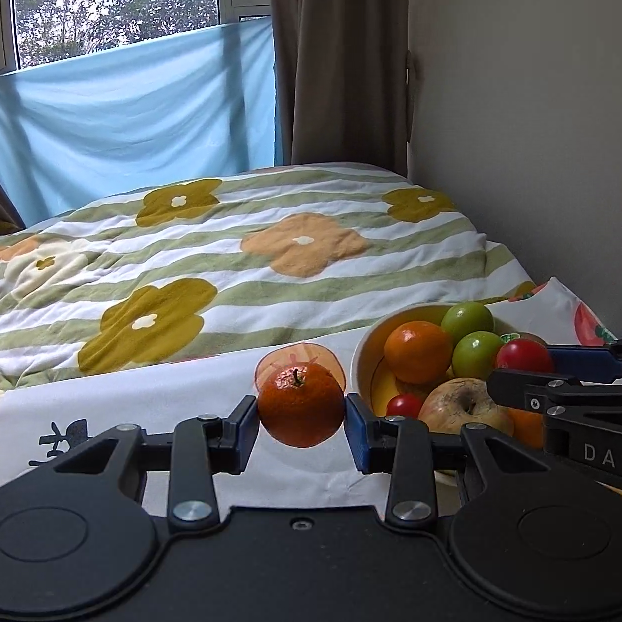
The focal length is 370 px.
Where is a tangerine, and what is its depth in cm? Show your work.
Position in the image: (302, 400)
Edges: (264, 426), (338, 384)
Size in the image = √((338 − 264)² + (426 − 384)²) = 85 px
True size ≈ 3.3 cm
Depth = focal length × true size ÷ size in the image = 370 × 3.3 ÷ 85 = 14.4 cm
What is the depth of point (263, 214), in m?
0.984
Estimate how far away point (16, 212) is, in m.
1.216
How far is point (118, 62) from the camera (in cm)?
104.1
